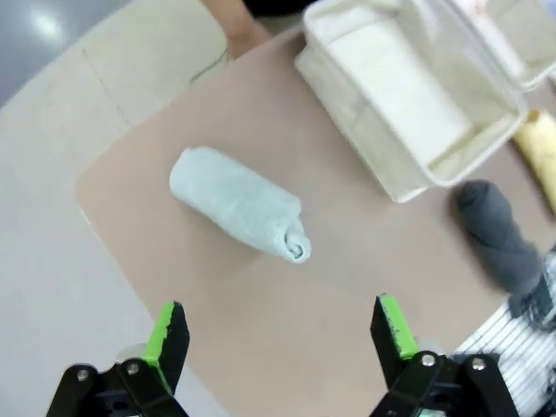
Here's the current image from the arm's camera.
the pale grey-green cone towel at (238, 202) z distance from camera	0.355 meters
the spot at pixel (414, 195) distance from viewpoint	0.491 meters
farther-by the spot at pixel (31, 236) vs the spot at pixel (233, 374)	0.833 meters
camera depth of the spot at pixel (181, 16)	1.378 meters
camera depth of the spot at pixel (416, 147)	0.494 meters
